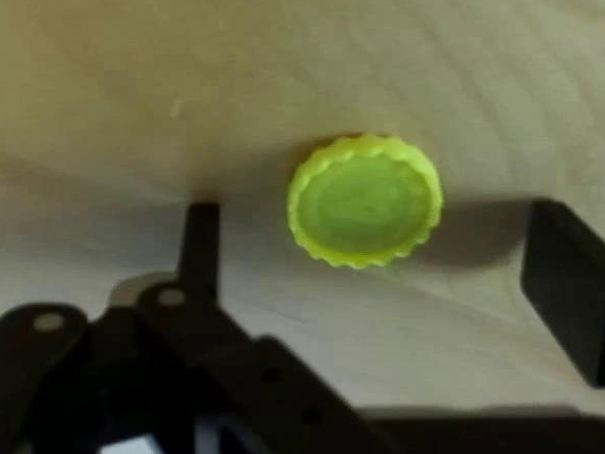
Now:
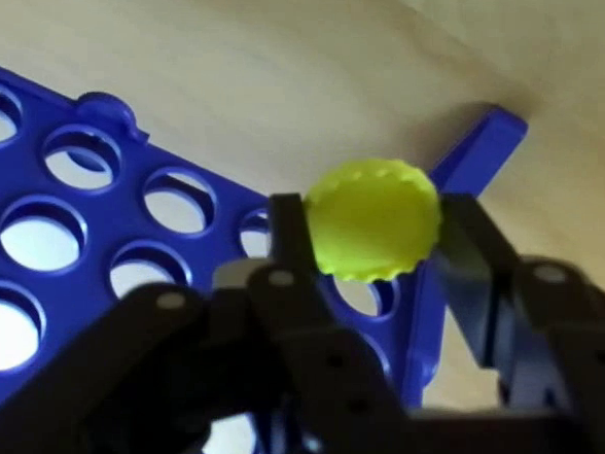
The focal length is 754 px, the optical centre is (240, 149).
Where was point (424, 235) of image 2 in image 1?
moved
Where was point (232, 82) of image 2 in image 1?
out of view
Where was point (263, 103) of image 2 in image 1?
out of view
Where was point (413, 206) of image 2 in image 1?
moved
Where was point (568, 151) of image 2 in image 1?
out of view
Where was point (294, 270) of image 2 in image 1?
on the gripper
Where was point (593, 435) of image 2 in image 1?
on the gripper
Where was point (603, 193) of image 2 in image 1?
out of view
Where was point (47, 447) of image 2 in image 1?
on the gripper
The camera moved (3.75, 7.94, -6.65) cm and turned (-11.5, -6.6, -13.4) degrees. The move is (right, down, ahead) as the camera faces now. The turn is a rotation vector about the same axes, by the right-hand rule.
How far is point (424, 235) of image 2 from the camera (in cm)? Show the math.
Match in image 1: it moved, so can't triangulate
Estimated depth ≈ 16.7 cm
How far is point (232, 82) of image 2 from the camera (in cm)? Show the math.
Match in image 1: out of view, so can't triangulate
Estimated depth ≈ 30.0 cm
